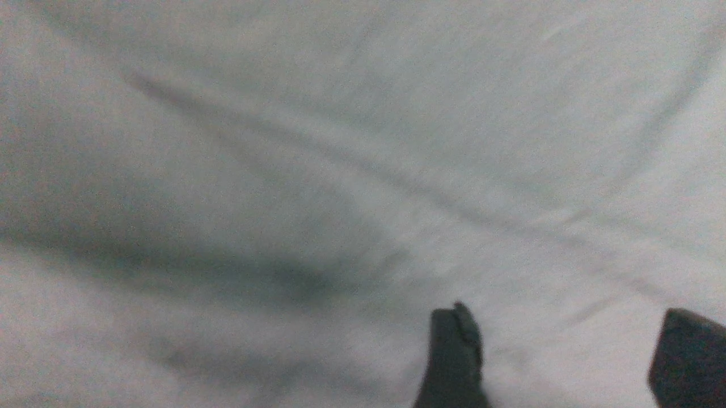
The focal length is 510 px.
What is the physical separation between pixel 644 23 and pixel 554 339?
0.14 m

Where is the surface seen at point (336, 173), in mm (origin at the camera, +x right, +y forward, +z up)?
(-15, 209, 16)

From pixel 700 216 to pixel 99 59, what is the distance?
25.4cm

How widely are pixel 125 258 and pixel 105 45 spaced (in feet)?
0.27

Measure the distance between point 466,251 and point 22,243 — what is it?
0.572ft

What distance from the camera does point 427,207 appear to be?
21.2 cm

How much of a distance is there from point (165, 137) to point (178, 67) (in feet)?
0.09

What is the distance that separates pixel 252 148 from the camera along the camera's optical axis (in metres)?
0.21

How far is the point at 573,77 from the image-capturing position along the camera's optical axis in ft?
0.70

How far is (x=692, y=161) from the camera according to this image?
22.0 cm

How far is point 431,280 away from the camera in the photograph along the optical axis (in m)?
0.21

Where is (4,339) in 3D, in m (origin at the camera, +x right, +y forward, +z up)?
(-0.143, 0.199, -0.049)

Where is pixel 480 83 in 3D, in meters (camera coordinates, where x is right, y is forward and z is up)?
(0.044, 0.212, 0.054)

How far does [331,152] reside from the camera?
0.683ft

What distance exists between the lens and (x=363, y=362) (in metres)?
0.21

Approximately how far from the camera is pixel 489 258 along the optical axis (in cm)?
21.4

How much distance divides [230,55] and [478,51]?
100 millimetres

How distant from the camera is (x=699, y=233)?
0.725 feet
